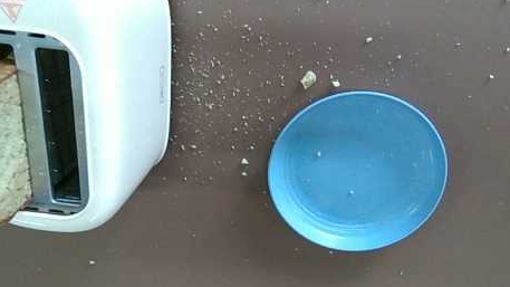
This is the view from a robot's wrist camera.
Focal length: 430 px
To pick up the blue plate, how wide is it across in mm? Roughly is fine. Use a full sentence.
The blue plate is roughly 196 millimetres across.
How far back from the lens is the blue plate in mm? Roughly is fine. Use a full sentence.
The z-distance from the camera to the blue plate is 500 millimetres.
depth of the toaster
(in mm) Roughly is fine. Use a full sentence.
The distance from the camera to the toaster comes out to 296 millimetres.
